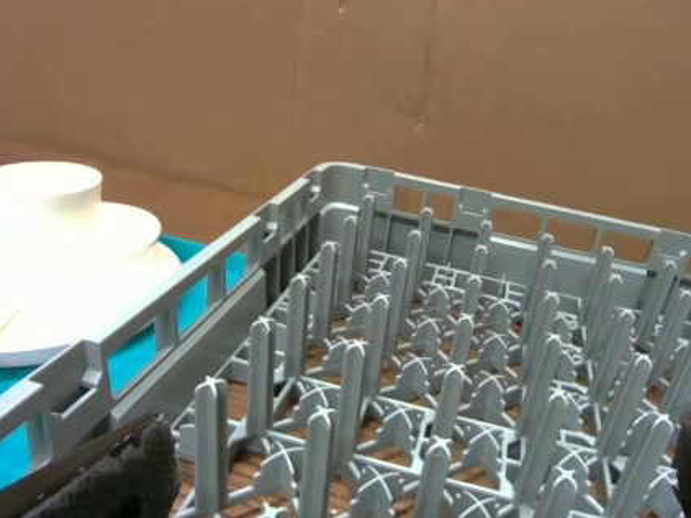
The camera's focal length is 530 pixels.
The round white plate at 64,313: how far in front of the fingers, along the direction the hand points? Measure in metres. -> 0.232 metres.
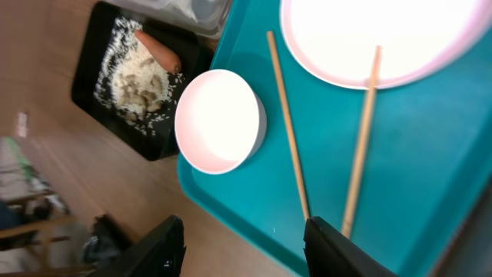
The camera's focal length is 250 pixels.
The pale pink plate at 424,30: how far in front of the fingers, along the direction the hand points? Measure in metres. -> 0.176 metres.
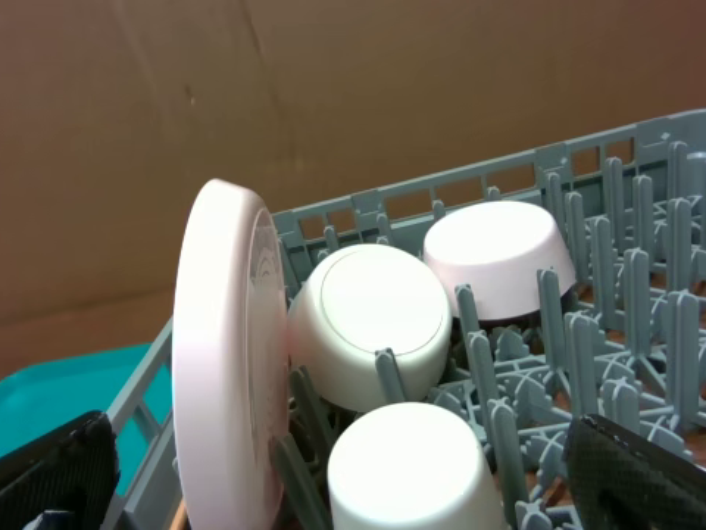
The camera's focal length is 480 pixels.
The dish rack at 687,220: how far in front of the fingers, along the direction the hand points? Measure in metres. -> 0.251 metres.
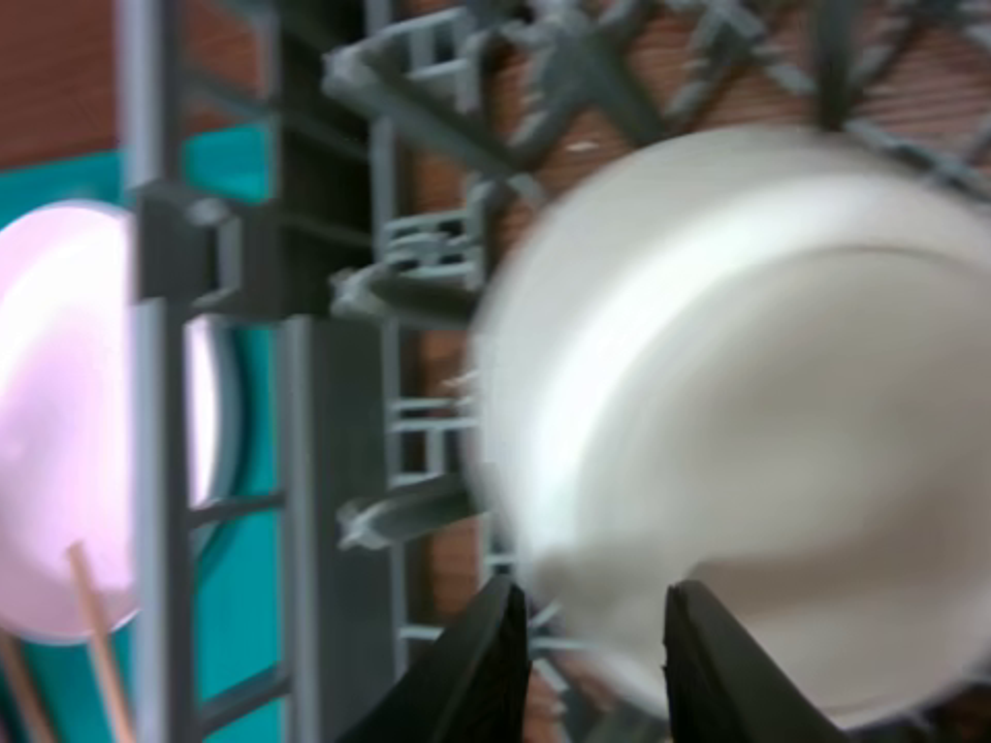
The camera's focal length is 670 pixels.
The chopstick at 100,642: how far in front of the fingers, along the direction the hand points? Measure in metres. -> 0.119 metres.
